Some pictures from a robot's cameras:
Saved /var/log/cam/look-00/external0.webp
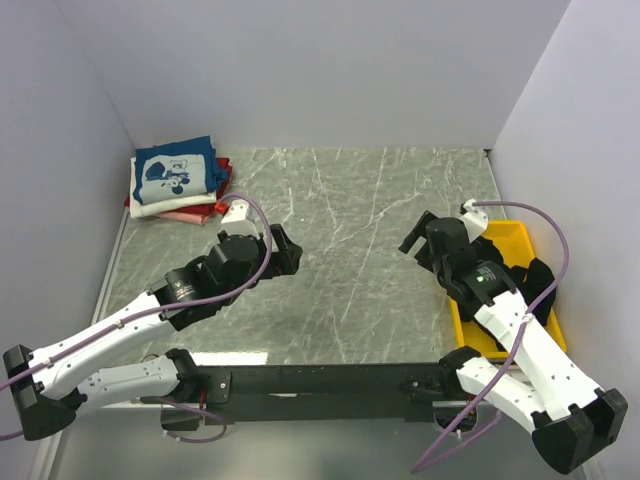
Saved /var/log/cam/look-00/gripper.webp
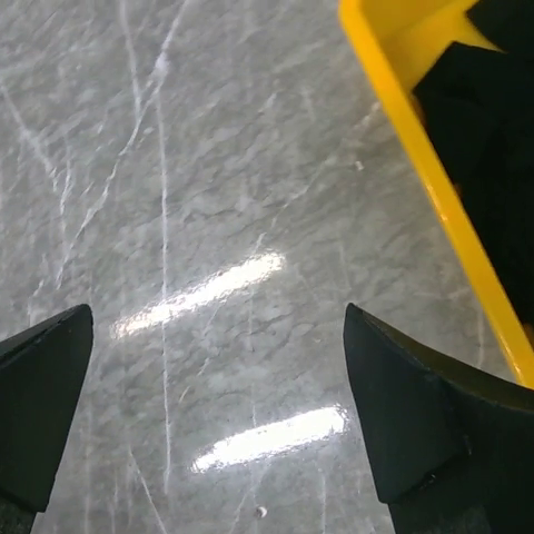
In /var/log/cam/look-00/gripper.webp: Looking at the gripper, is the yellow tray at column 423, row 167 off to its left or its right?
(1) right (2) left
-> 1
